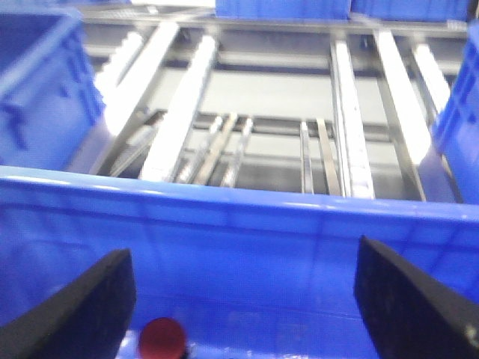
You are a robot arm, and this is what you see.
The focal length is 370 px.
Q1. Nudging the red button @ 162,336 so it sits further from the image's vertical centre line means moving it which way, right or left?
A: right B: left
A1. B

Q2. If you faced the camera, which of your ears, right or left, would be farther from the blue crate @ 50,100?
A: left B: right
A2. A

